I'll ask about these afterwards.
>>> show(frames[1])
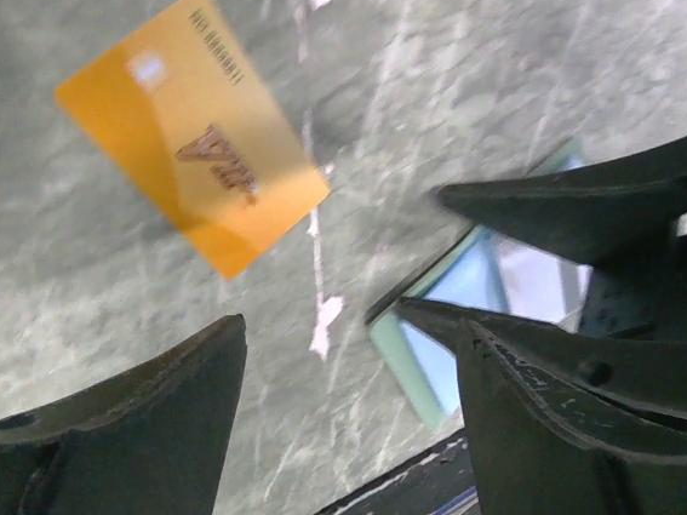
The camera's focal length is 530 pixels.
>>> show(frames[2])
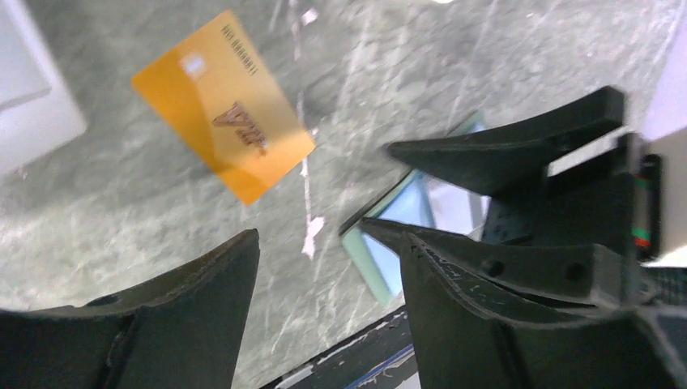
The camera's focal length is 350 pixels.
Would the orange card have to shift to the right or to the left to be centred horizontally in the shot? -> right
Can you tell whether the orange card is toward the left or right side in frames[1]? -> left
